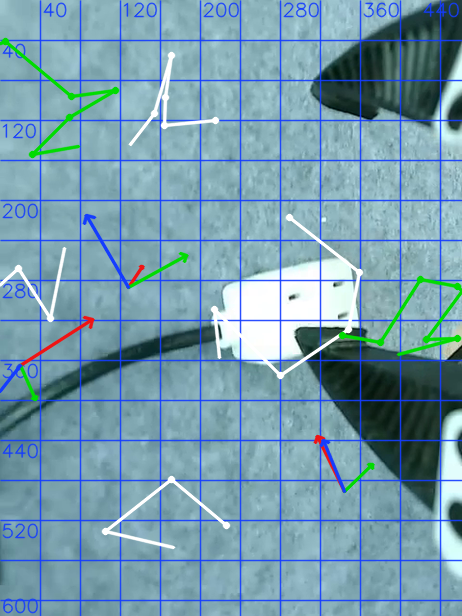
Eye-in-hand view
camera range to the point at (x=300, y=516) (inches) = 7.0
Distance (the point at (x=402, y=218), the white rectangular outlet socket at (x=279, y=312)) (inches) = 3.0
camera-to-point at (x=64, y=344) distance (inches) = 5.4
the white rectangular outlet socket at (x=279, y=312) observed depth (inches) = 6.7
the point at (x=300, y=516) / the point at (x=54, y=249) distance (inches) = 5.5
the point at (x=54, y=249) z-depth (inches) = 5.4
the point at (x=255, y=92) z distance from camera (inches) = 6.3
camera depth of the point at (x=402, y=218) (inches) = 7.8
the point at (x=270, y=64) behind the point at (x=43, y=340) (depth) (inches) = 1.1
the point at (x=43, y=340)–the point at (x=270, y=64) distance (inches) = 5.0
